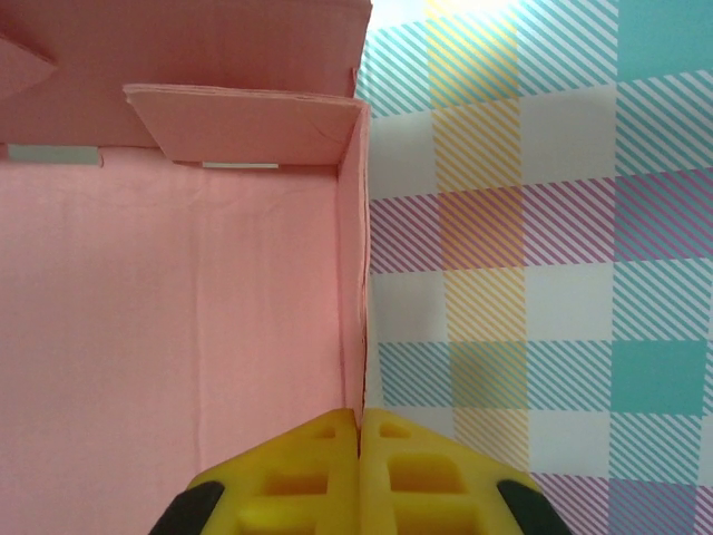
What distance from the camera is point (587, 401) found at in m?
0.496

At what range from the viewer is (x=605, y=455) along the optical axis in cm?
50.6

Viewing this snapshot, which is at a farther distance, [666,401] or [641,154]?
[666,401]

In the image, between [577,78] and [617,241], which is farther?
[617,241]

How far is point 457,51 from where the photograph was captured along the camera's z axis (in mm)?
439

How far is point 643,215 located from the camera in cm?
43.5

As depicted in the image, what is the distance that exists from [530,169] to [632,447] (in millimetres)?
339

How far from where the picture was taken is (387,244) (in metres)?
0.506

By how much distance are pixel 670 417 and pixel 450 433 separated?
0.241 metres

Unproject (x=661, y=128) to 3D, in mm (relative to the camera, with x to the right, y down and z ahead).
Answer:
(295, -134, 413)

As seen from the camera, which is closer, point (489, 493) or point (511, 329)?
point (489, 493)

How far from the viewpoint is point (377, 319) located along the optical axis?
1.747 ft

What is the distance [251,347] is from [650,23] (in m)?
0.476

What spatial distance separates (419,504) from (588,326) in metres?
0.484

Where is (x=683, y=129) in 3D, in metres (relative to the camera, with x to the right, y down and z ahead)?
(0.313, -0.131, 0.409)

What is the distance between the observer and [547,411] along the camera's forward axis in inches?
20.09

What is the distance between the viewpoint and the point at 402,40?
1.471ft
